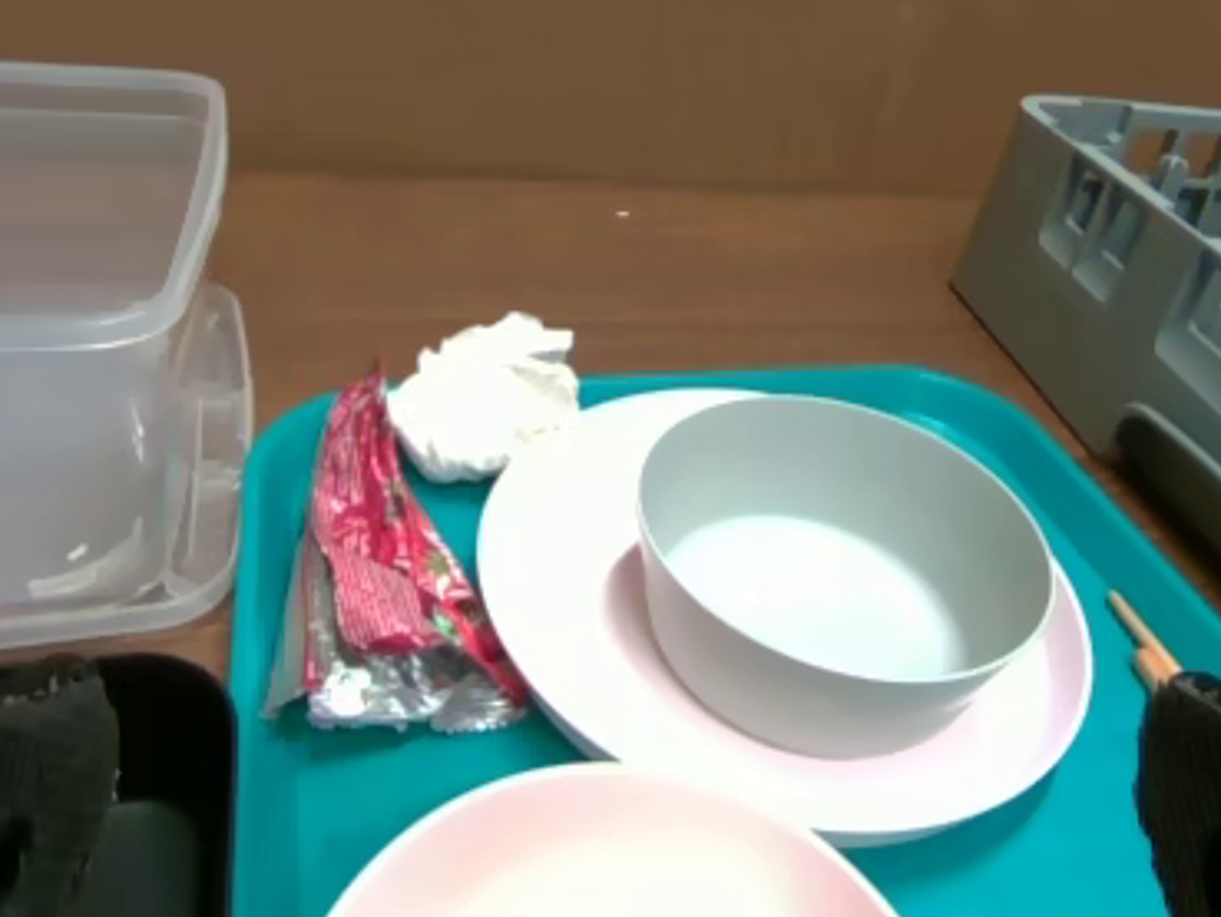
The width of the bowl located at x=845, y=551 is 0.114 meters.
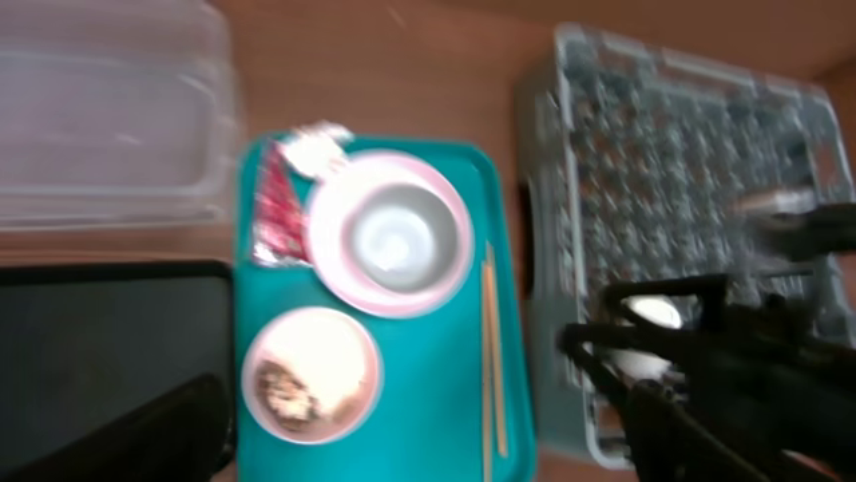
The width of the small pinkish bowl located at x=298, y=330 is 0.127 meters.
